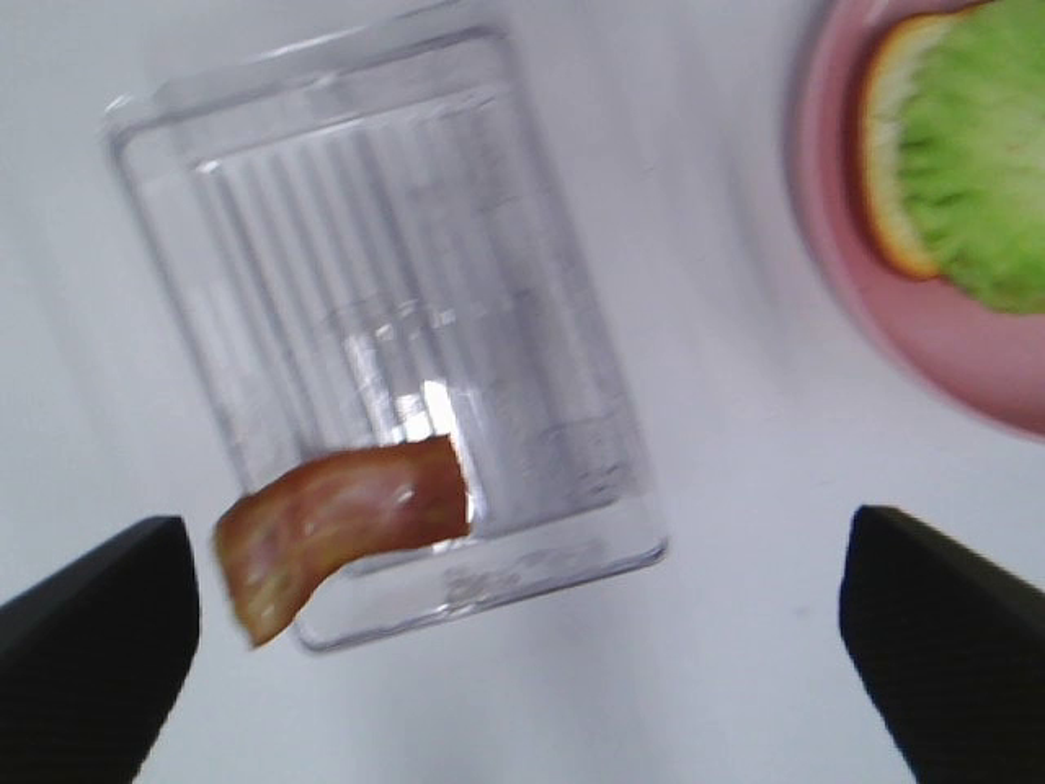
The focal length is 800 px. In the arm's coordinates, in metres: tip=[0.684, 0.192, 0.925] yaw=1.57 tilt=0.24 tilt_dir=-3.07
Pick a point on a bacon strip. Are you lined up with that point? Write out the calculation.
Bacon strip: at (346, 507)
Spot straight below the gripper: (517, 373)
Error right in the picture ≈ -0.064 m
Error up in the picture ≈ -0.052 m
Picture right, in the arm's axes = (cos(yaw), sin(yaw)) = (cos(1.57), sin(1.57)) = (0.001, 1.000)
Picture up, in the arm's axes = (-sin(yaw), cos(yaw)) = (-1.000, 0.001)
Move = error right × picture right + error up × picture up = -0.064 × (0.001, 1.000) + (-0.052) × (-1.000, 0.001) = (0.052, -0.064) m
New position = tip + move = (0.684, 0.192) + (0.052, -0.064) = (0.736, 0.128) m
Length of the move = √(0.052² + (-0.064)²) = 0.082 m
Lined up (within 0.02 m)? 0.082 ≥ 0.02, so no
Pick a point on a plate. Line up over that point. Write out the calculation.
Plate: at (977, 355)
Spot straight below the gripper: (517, 373)
Error right in the picture ≈ 0.175 m
Error up in the picture ≈ 0.012 m
Picture right, in the arm's axes = (cos(yaw), sin(yaw)) = (cos(1.57), sin(1.57)) = (0.001, 1.000)
Picture up, in the arm's axes = (-sin(yaw), cos(yaw)) = (-1.000, 0.001)
Move = error right × picture right + error up × picture up = 0.175 × (0.001, 1.000) + 0.012 × (-1.000, 0.001) = (-0.012, 0.175) m
New position = tip + move = (0.684, 0.192) + (-0.012, 0.175) = (0.672, 0.367) m
Length of the move = √((-0.012)² + 0.175²) = 0.175 m
Lined up before the move (within 0.02 m)? 0.175 ≥ 0.02, so no
